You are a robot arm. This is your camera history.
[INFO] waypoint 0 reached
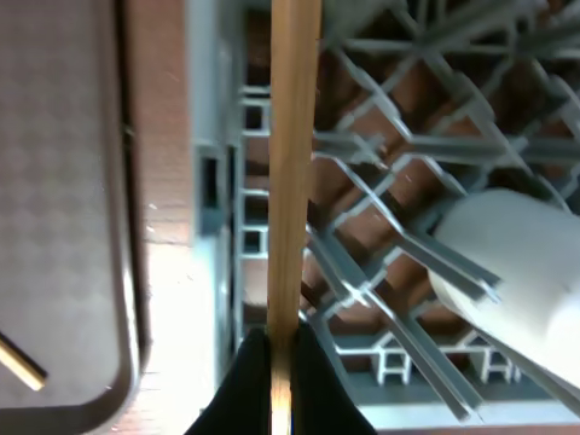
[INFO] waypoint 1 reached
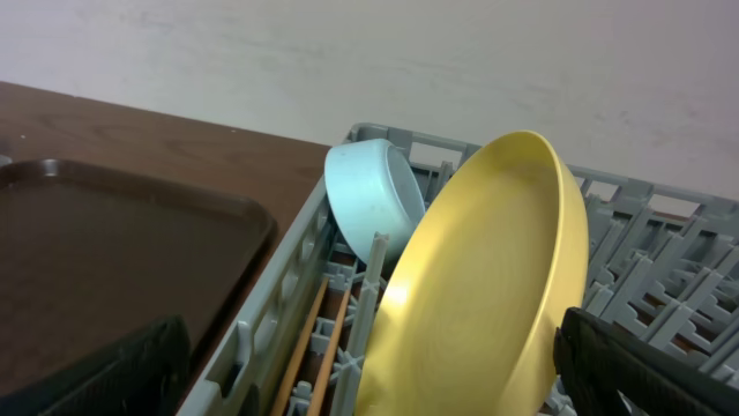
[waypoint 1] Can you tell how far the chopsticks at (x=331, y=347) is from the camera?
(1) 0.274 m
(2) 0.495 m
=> (1)
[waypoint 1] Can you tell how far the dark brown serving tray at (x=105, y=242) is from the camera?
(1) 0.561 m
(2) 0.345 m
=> (2)
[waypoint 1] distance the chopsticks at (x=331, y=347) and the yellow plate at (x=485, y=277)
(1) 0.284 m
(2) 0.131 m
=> (2)
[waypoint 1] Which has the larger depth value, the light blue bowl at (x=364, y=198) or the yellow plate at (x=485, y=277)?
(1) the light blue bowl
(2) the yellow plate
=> (1)
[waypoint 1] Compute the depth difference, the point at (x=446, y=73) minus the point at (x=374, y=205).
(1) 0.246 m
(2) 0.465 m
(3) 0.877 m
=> (1)
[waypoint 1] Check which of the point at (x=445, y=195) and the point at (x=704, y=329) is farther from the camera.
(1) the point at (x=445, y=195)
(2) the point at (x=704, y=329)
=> (2)
